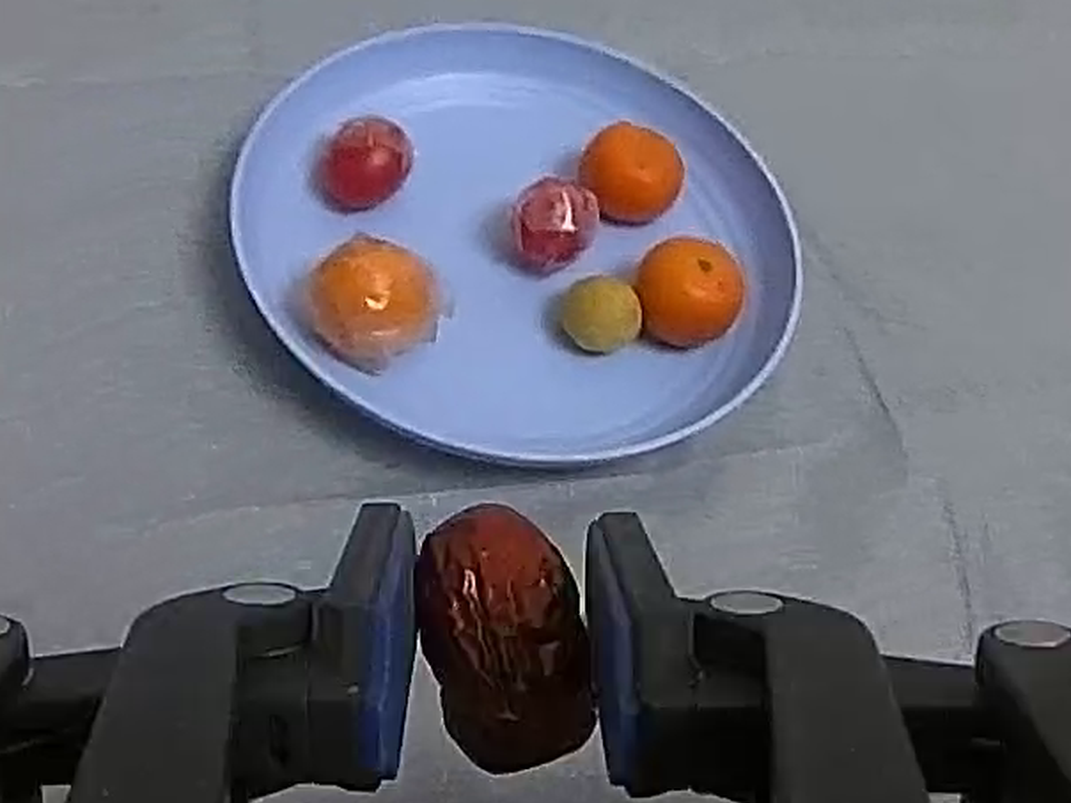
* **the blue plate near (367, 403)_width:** 201 millimetres
